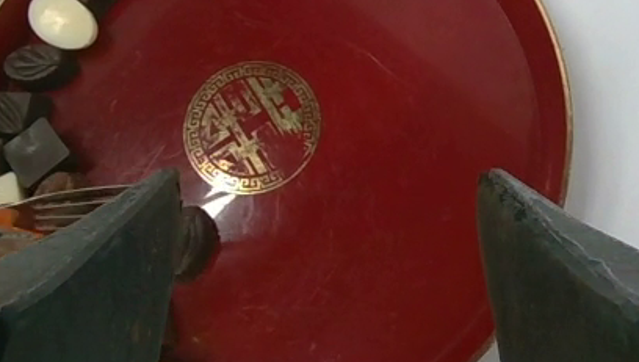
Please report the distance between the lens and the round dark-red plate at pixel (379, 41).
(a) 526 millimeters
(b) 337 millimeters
b
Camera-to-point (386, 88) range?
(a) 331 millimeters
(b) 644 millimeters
a
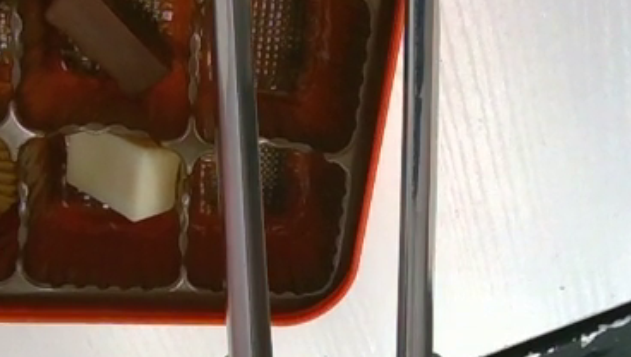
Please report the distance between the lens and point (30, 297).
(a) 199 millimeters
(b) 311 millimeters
a
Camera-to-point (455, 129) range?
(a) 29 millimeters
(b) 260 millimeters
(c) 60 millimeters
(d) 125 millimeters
b
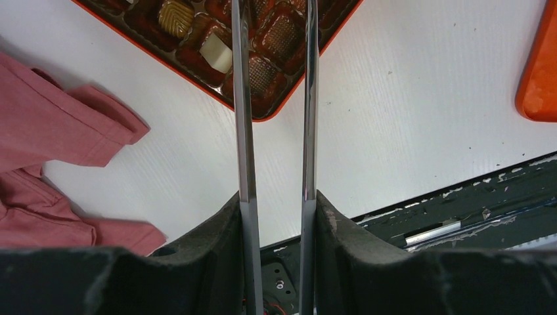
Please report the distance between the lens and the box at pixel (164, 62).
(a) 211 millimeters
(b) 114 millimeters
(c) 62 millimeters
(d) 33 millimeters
a
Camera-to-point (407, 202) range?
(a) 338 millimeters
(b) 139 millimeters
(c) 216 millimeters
a
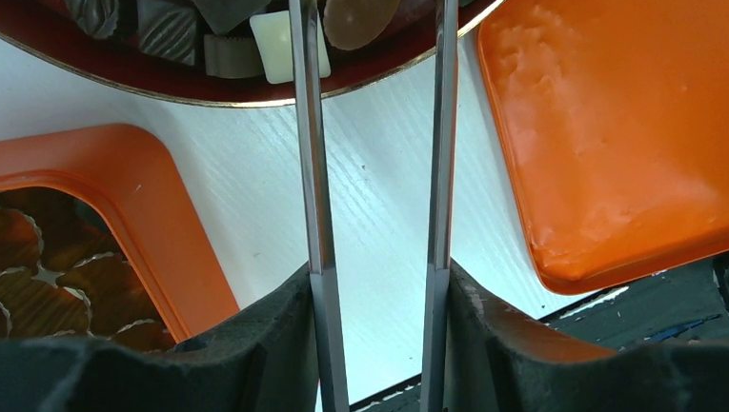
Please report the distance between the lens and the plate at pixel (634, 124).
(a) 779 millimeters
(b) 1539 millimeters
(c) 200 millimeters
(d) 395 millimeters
c
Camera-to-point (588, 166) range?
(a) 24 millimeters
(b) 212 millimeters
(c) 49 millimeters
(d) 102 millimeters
b
